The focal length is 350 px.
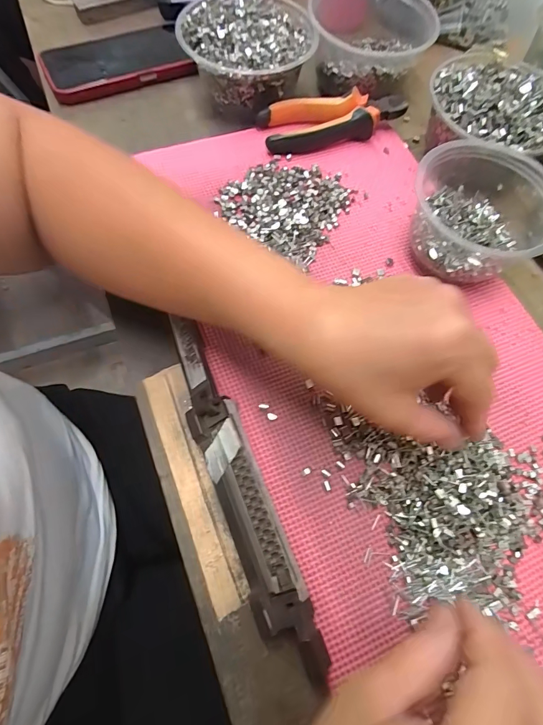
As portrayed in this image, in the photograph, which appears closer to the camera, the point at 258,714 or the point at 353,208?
the point at 258,714

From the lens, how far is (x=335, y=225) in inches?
12.96

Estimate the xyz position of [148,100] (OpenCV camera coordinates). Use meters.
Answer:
(-0.136, -0.290, 0.416)

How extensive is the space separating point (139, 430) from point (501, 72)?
54.8 cm

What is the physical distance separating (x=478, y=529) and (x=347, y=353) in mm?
163

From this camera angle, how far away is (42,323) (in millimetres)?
1102

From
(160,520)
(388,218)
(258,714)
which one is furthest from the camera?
(160,520)

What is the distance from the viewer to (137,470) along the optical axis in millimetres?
428

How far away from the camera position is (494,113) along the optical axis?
325mm

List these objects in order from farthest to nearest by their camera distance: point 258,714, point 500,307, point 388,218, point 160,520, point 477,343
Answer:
point 160,520 → point 388,218 → point 500,307 → point 258,714 → point 477,343

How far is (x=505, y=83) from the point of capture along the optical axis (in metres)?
0.358

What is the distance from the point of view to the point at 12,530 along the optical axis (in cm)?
20.2

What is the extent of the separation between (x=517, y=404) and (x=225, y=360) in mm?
232

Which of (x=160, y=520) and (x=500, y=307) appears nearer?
(x=500, y=307)

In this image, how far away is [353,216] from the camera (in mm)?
337

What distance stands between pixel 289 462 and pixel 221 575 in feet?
0.282

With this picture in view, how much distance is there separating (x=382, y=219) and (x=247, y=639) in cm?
35.7

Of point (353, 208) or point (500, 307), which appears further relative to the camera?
point (353, 208)

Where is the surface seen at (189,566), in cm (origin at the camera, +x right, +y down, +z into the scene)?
(-5.6, 14.1, 23.4)

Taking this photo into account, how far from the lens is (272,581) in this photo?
0.681 feet

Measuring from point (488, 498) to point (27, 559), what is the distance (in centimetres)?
29.9

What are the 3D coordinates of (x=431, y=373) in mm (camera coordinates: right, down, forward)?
(76, 6, 162)

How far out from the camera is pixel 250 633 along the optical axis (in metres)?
0.214
